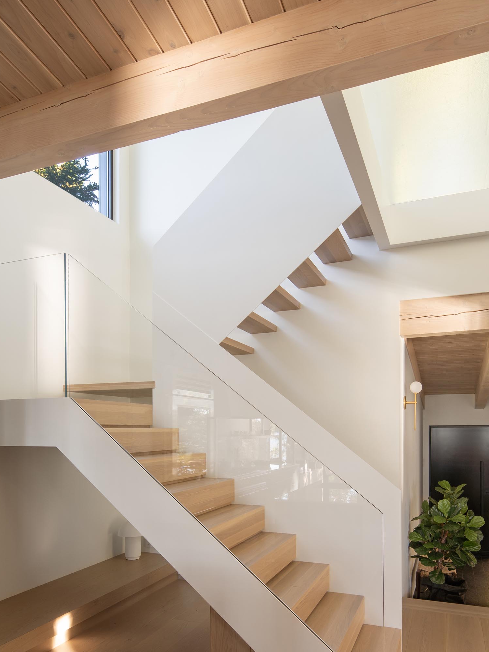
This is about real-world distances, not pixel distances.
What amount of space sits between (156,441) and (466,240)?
2652 millimetres

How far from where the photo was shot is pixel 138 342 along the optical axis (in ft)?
11.4

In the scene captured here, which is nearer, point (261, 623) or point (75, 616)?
point (261, 623)

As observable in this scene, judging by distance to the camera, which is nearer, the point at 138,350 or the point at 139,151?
the point at 138,350

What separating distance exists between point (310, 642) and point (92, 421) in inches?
65.7

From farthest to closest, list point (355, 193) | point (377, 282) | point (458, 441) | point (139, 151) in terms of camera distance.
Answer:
point (458, 441), point (139, 151), point (377, 282), point (355, 193)

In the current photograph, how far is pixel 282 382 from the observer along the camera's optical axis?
4.50 metres

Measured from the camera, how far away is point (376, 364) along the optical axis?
4121 millimetres

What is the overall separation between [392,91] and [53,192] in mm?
2876

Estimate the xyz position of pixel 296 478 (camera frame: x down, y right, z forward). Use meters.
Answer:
(0.82, 0.28, 2.84)

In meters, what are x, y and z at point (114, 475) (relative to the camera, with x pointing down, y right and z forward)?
(0.85, -0.73, 3.03)

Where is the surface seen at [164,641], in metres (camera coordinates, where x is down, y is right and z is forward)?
(2.09, -0.53, 3.49)

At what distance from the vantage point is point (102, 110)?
179 cm

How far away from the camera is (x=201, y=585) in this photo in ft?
9.09

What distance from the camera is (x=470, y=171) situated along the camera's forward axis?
4.10m

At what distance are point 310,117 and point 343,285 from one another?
4.42 ft

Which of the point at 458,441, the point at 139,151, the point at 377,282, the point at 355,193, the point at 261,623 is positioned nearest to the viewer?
the point at 261,623

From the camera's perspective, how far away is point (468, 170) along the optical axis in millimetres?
4103

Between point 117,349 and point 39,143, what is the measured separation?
1.81 meters

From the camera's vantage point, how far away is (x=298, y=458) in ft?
9.38

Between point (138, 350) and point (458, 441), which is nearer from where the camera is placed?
point (138, 350)

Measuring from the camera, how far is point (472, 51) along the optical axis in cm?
139

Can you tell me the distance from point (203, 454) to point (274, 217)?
1.74 m
